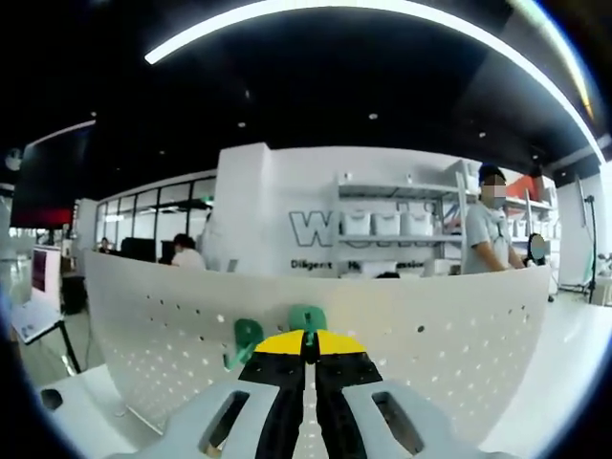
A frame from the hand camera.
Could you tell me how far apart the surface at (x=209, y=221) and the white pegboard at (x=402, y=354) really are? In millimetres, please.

2738

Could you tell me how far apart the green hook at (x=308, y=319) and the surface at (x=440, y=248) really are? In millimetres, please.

2871

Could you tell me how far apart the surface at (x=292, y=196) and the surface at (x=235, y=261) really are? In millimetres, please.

1168

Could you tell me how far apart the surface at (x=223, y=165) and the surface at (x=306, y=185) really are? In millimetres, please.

1255

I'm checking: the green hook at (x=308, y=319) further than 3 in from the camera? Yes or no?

yes

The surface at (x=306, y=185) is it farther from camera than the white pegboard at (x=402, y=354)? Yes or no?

yes

